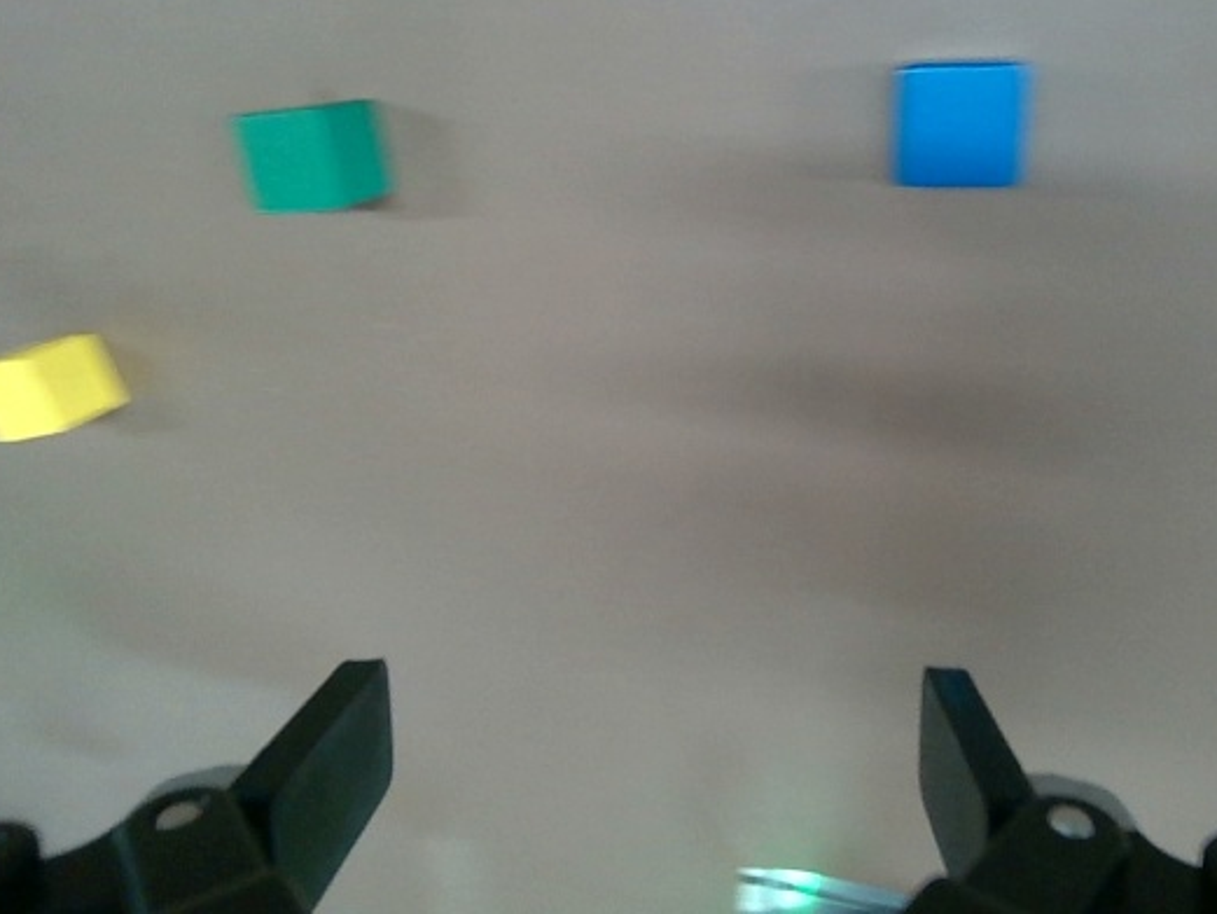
In this image, is the blue block at pixel (963, 108) narrower than 3 in? Format: JSON -> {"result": true}
In this image, is the green cube narrower than 1 in? Format: JSON -> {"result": false}
Could you check which is nearer to the camera, the green cube or the blue block at pixel (963, 108)? Format: JSON -> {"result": "blue block"}
